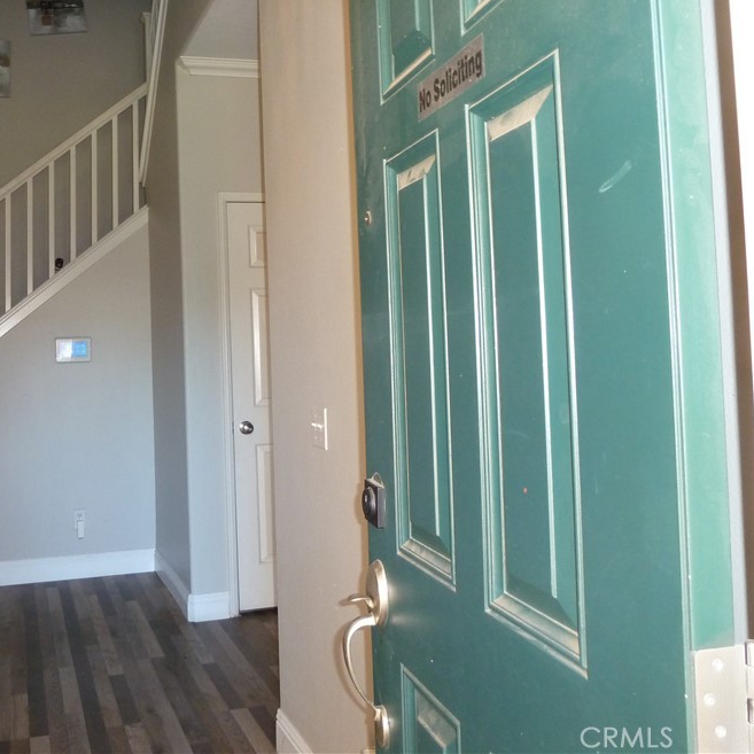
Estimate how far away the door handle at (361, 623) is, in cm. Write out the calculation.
Endpoints: (375, 559), (377, 748)
Physical size ≈ 31.0 cm
Size in the image = √((377 − 375)² + (748 − 559)²) = 189 px
Focal length ≈ 850 px
Depth = focal length × physical size / size in the image = 850 × 31.0 / 189 = 139.4 cm
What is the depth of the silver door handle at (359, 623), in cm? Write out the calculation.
Endpoints: (375, 559), (378, 747)
Physical size ≈ 30.9 cm
Size in the image = √((378 − 375)² + (747 − 559)²) = 188 px
Depth = focal length × physical size / size in the image = 850 × 30.9 / 188 = 139.7 cm
